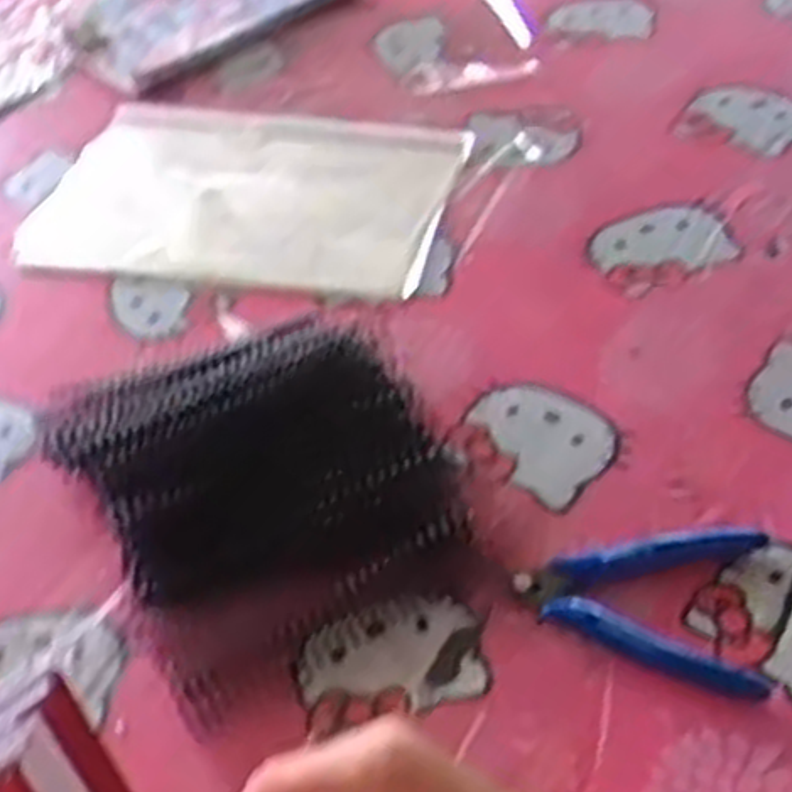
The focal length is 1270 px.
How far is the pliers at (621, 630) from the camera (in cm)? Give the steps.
Edge pixels: (515, 576), (772, 691)
True size parallel to the image plane ≈ 12.2 cm
Size in pixels = √((772 − 515)² + (691 − 576)²) = 282 px
Distance from the camera = focal length × true size / size in pixels = 1270 × 12.2 / 282 = 54.9 cm
